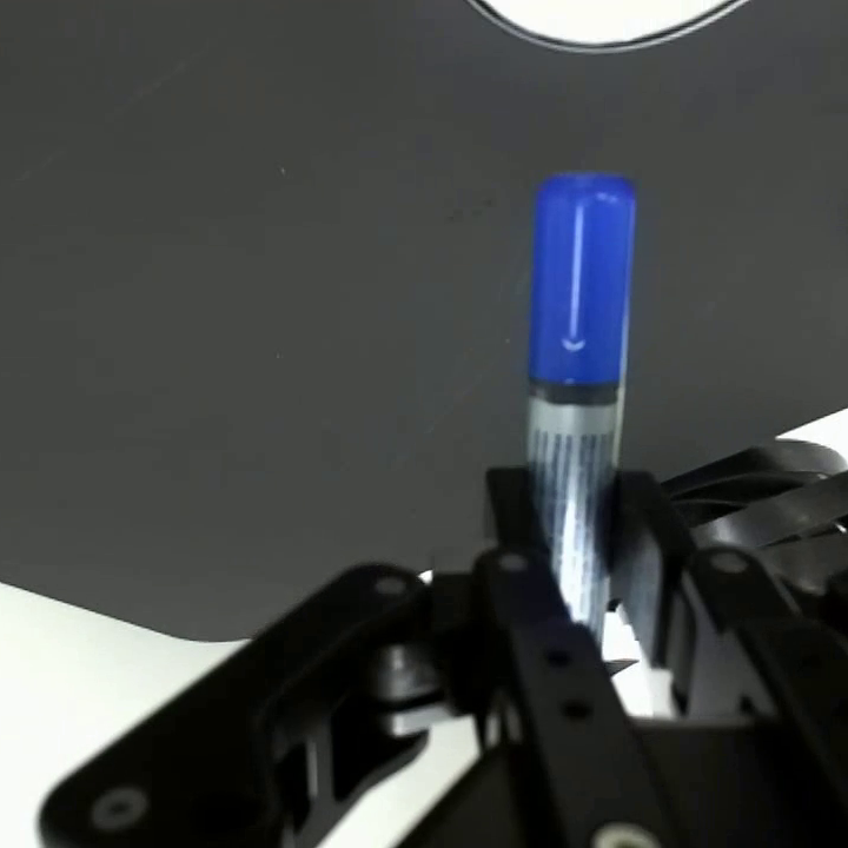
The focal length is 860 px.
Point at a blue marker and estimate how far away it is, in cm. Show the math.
Pixel: (585, 201)
Edge pixels: (529, 401), (621, 407)
Apparent size = √((621 - 529)² + (407 - 401)²) = 92 px
Real size ≈ 1.6 cm
Distance = focal length · real size / apparent size = 860 · 1.6 / 92 = 15.0 cm
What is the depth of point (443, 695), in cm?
12.2
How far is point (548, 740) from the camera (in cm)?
8.4
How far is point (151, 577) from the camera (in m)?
0.601
